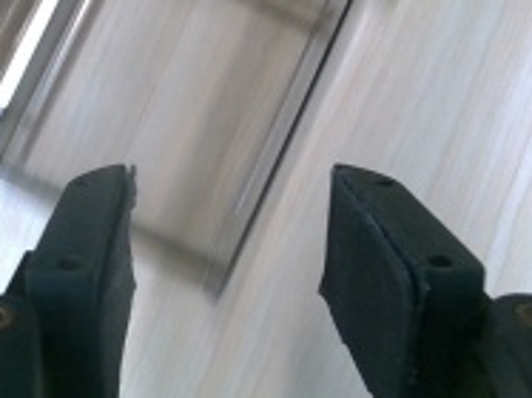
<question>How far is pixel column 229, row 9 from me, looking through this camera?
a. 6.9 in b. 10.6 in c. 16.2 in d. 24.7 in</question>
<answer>a</answer>
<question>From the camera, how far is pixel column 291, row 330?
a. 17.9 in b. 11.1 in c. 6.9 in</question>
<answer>c</answer>
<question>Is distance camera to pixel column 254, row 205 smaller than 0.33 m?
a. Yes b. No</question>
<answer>a</answer>
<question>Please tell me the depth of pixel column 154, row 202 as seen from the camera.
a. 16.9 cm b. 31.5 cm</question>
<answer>a</answer>
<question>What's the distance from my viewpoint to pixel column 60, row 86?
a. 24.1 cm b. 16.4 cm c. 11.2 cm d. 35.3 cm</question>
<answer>b</answer>
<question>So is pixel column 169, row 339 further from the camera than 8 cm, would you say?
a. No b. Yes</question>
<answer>b</answer>
